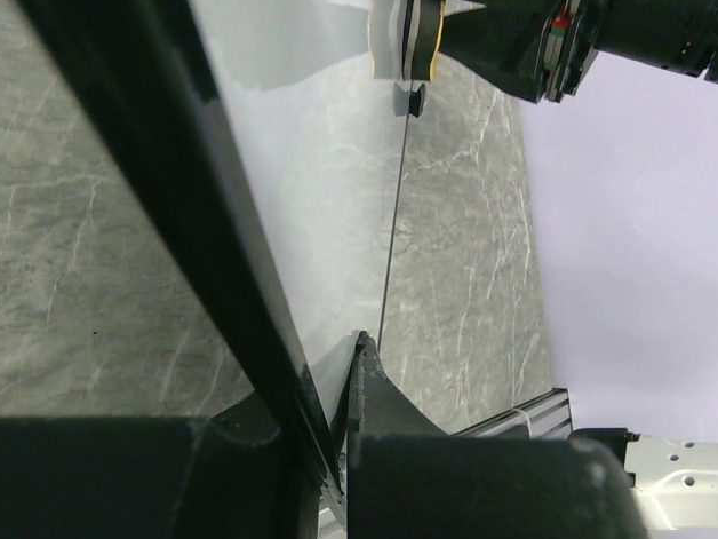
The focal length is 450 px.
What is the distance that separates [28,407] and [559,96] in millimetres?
326

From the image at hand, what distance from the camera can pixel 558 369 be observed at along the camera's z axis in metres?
0.732

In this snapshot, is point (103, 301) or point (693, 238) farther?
point (693, 238)

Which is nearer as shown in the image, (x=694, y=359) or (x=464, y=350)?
(x=464, y=350)

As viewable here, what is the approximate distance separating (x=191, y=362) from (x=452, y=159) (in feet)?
1.278

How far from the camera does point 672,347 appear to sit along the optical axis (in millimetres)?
627

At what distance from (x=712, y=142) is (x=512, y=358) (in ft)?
1.317

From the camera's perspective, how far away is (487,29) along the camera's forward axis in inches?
10.57

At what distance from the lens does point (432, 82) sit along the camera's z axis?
522 mm

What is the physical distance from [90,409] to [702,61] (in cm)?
34.8

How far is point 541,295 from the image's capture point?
699 mm

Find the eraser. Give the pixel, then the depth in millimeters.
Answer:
(422,36), 282 millimeters

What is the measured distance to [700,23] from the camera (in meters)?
0.215

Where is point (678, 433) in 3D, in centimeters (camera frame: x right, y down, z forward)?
(44.9, 23.0, 62.0)

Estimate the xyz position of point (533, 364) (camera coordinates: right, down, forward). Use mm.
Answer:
(250, 136, 638)

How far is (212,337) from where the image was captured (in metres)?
0.269

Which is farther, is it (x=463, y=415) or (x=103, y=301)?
(x=463, y=415)

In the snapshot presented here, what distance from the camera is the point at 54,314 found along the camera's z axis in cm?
21.0
